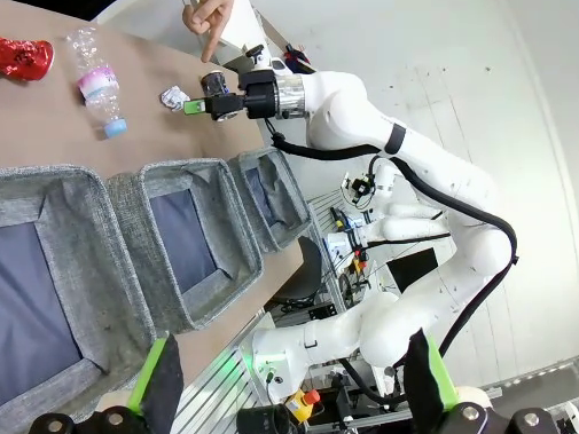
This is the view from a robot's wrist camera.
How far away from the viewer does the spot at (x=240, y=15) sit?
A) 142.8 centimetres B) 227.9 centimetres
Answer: A)
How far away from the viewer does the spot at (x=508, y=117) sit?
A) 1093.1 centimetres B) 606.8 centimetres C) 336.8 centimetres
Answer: C)
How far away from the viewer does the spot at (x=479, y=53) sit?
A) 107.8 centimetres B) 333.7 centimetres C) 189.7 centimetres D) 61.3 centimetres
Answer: B)
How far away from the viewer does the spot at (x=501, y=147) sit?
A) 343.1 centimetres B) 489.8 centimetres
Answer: A)
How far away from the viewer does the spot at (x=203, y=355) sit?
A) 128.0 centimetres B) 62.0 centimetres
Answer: B)
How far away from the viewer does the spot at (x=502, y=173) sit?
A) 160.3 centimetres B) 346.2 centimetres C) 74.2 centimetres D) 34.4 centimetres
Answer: B)
